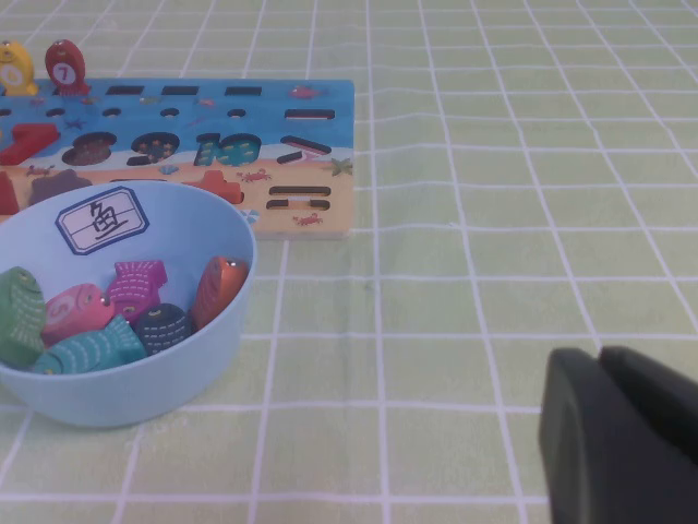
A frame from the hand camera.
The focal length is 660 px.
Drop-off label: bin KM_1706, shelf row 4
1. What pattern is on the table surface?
a grid of pale lines
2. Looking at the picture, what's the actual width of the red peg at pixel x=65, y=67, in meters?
around 0.026 m
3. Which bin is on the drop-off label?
KM_1706
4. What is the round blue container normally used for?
holding food or small items
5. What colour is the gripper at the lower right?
The gripper is dark grey or black.
